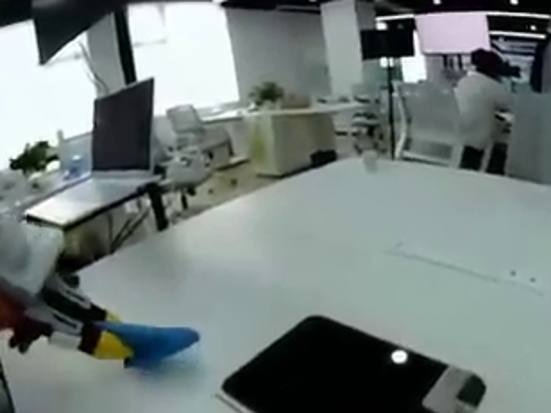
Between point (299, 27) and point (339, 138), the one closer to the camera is point (339, 138).
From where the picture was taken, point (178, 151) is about 12.7 feet away.
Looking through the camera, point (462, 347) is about 1.2 feet away.
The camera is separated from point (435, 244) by 2.0 feet.
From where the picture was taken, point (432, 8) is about 18.8 feet away.
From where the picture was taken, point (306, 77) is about 21.0 feet away.
